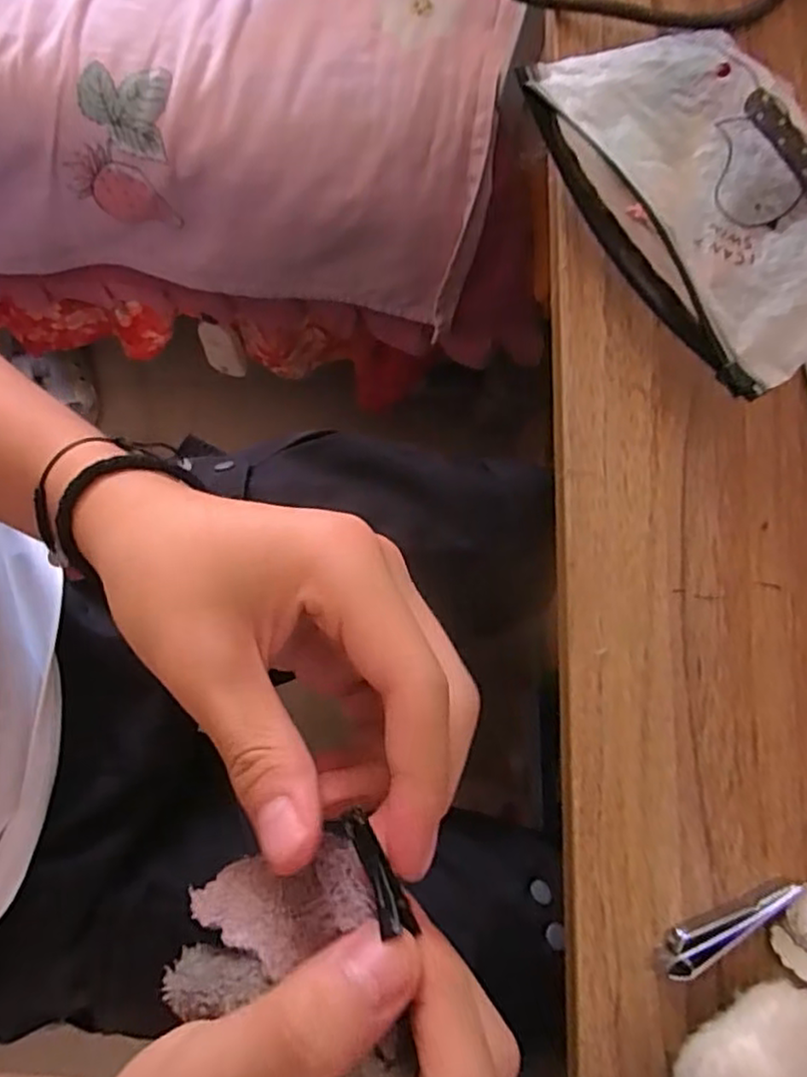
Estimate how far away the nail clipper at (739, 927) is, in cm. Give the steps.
Edge pixels: (668, 978), (799, 883)
True span ≈ 5.8 cm
Span in pixels = √((799 − 668)² + (978 − 883)²) = 162 px
Focal length ≈ 690 px
Depth = focal length × true span ÷ span in pixels = 690 × 5.8 ÷ 162 = 24.7 cm
